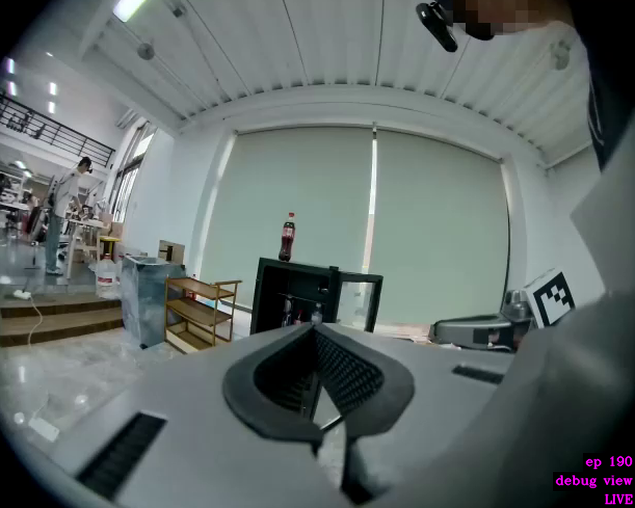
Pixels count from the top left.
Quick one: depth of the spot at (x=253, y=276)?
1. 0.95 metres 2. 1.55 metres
2

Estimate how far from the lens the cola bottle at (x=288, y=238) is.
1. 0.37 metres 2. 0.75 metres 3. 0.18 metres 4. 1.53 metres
2

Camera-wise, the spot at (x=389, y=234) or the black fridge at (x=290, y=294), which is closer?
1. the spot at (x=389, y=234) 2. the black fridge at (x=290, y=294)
2

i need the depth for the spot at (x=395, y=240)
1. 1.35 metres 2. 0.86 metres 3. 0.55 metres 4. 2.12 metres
1

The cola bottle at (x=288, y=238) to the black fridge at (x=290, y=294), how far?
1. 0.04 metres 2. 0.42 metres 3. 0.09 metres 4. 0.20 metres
2

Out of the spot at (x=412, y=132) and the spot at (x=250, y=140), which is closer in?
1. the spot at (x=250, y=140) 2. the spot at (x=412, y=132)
2

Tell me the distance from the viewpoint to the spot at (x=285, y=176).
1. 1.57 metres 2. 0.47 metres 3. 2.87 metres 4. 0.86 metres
1

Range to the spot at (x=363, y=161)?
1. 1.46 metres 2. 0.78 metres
1

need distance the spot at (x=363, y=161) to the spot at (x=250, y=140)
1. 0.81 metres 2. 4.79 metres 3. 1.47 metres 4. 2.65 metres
3

